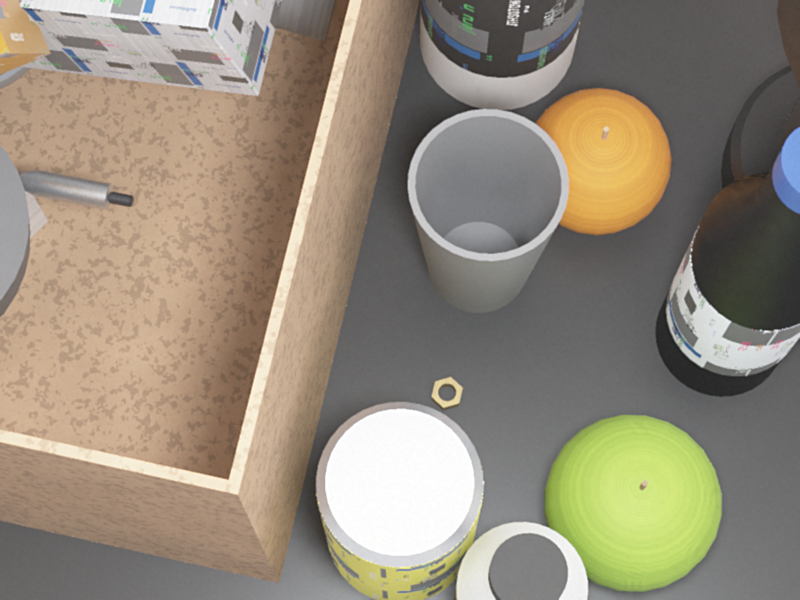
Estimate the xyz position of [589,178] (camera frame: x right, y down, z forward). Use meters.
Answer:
(0.085, -0.054, 0.847)

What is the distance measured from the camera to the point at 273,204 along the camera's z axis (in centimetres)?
90.2

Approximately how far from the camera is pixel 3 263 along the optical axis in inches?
32.16

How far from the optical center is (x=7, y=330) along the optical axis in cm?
88.5

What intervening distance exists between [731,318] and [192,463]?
10.20 inches

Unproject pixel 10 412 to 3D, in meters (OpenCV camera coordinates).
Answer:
(-0.179, 0.052, 0.874)

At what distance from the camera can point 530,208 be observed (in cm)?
85.2

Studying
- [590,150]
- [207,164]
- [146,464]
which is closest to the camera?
[146,464]

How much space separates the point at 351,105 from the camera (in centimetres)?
73.5

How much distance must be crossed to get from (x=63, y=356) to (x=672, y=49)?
1.078 feet

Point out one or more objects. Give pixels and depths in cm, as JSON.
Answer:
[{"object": "cup", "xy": [485, 204], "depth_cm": 87.9}, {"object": "can", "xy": [399, 500], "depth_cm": 74.2}]

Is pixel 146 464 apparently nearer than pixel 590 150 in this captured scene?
Yes

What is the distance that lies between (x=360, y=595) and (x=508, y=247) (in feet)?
0.581

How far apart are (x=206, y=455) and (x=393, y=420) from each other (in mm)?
147

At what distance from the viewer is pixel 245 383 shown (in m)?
0.877

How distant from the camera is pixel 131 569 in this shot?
0.856m

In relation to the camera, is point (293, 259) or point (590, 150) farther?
point (590, 150)

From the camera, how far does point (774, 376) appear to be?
88.1 centimetres
